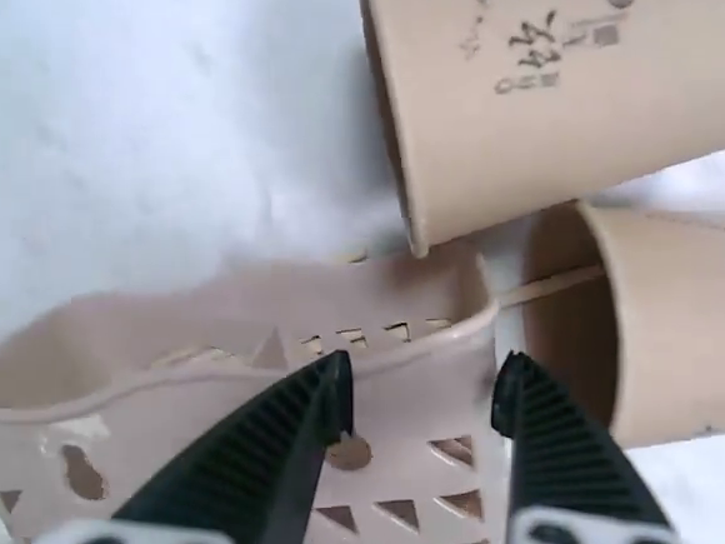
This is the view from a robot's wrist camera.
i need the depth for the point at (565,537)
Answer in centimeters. Approximately 7.3 centimeters.
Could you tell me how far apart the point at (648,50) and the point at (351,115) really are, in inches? My estimate is 3.3 inches.
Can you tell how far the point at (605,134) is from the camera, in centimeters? Around 10.6 centimeters.
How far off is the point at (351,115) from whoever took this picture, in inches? Around 6.4 inches.
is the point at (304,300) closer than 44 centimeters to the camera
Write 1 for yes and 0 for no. 1
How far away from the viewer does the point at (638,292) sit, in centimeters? Its depth is about 11.5 centimeters.
